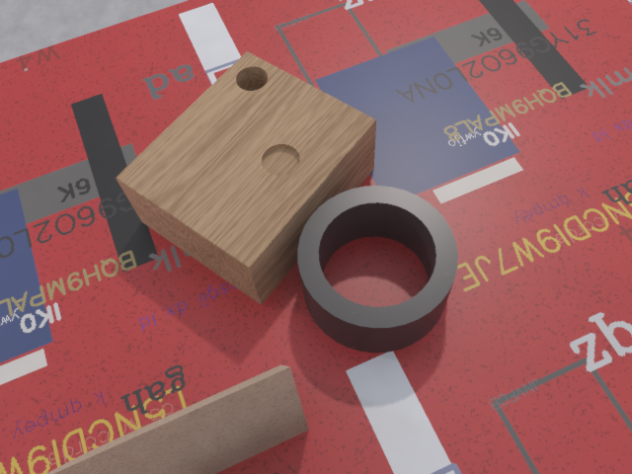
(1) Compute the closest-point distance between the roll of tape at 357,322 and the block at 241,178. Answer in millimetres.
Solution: 4
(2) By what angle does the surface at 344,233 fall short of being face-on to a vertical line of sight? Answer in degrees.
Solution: 90
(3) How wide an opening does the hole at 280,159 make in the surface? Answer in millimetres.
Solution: 26
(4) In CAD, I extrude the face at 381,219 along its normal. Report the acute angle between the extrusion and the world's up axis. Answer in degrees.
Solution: 90
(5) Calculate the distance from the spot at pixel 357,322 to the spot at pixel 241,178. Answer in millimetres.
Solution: 126
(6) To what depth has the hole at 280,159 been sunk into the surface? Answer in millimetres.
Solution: 5
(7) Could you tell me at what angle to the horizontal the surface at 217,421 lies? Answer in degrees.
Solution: 90
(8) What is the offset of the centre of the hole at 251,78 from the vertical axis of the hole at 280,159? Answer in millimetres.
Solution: 79
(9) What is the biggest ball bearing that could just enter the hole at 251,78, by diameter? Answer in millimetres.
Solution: 24
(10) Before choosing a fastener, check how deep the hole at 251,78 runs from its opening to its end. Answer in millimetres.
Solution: 22
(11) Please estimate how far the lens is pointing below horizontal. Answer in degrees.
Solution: 61
